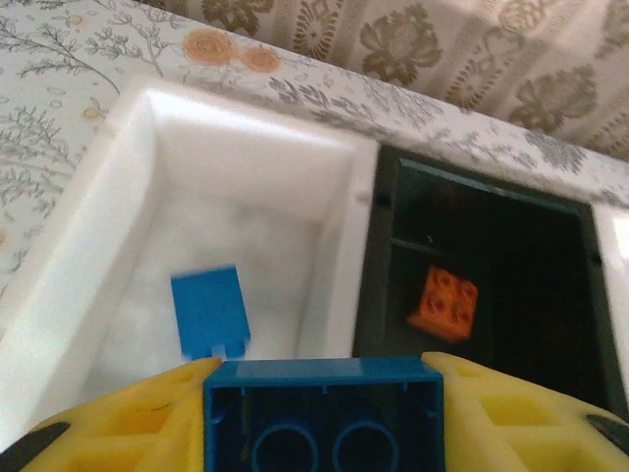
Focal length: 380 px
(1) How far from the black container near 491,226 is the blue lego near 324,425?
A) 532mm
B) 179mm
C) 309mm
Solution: B
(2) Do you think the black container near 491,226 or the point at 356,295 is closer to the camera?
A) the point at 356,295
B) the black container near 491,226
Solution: A
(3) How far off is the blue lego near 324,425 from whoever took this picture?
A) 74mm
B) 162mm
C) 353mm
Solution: A
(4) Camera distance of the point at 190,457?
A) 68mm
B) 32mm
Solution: A
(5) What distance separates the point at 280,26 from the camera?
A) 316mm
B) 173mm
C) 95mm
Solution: A
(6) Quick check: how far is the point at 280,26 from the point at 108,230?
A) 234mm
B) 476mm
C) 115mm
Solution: A
